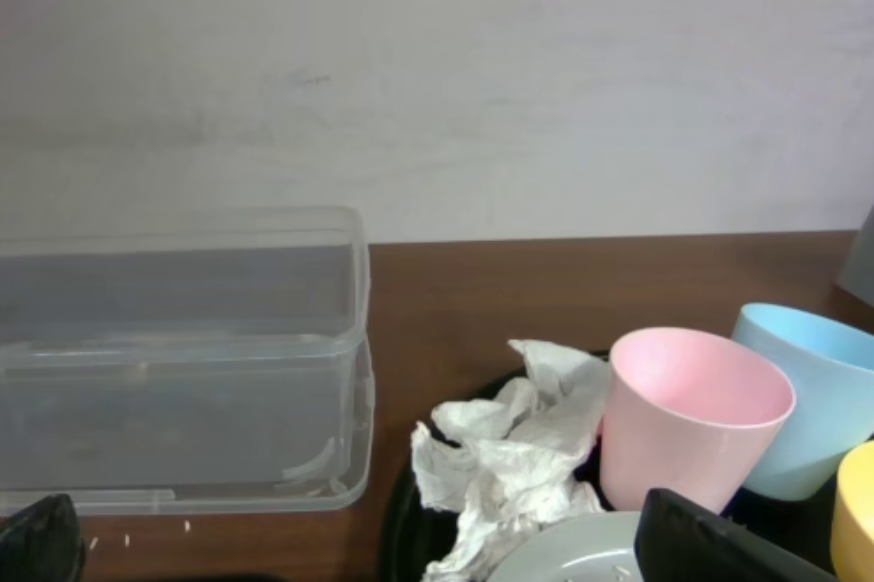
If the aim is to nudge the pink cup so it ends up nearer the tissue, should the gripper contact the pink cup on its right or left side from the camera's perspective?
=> right
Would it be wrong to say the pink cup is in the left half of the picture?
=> yes
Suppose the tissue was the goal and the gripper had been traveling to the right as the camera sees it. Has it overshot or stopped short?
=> stopped short
